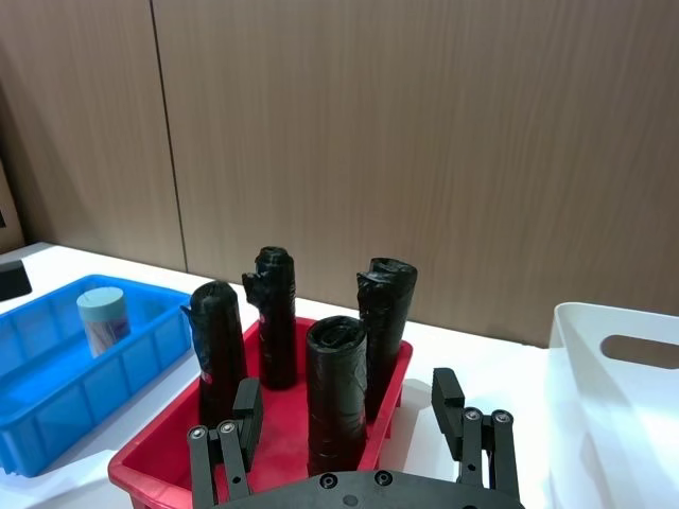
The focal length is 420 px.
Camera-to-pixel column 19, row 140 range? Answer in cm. 78.4 cm, roughly.
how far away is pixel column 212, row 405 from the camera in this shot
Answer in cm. Estimated at 35.5 cm.
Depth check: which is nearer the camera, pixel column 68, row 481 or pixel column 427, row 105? The nearer one is pixel column 68, row 481.
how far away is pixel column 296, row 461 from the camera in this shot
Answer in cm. Around 38.0 cm.
